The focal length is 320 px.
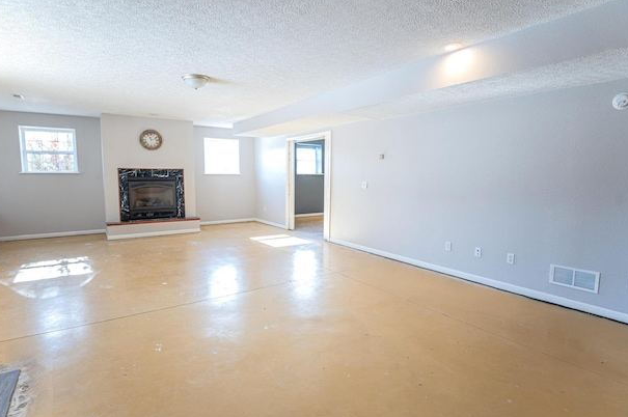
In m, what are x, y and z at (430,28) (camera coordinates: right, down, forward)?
(0.89, -1.38, 2.46)

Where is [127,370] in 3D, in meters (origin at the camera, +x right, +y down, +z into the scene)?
(-1.21, 1.06, 2.11)

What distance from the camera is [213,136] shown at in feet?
26.0

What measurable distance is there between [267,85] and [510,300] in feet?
12.1

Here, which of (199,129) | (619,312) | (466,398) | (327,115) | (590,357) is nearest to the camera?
(466,398)

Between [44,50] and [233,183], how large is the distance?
5.35 meters

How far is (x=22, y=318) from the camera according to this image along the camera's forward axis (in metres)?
2.83

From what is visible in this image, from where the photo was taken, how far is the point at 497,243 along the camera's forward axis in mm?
3630

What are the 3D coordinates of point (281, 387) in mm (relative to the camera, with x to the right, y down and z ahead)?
(-194, 1082, 1952)

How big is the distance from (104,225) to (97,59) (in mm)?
4776

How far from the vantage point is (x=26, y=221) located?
6180 mm

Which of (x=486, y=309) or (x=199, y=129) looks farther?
(x=199, y=129)

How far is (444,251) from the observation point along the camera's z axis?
13.7 feet

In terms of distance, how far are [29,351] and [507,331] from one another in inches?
144

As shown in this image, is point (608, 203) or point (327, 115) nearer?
point (608, 203)

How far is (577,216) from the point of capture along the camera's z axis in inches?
119

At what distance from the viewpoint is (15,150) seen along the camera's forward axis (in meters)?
6.00

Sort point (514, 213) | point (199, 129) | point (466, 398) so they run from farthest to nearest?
point (199, 129)
point (514, 213)
point (466, 398)

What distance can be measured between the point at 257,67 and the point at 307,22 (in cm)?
115

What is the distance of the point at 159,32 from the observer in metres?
2.58

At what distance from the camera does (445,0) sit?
6.79ft

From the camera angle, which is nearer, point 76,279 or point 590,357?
point 590,357

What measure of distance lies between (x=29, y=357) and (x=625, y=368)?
4061 millimetres
